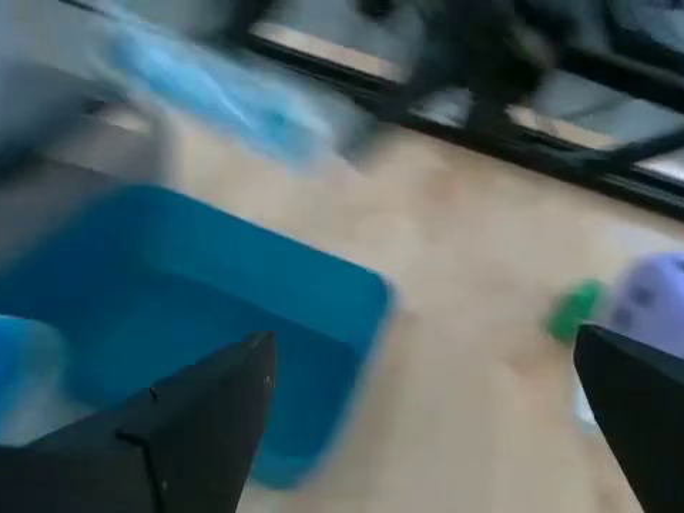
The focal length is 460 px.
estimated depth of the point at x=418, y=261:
395 mm.
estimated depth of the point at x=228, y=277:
334 mm.
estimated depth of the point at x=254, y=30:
209 mm.
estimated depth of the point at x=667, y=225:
505 mm.
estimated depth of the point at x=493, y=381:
320 mm.
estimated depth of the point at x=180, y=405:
70 mm.
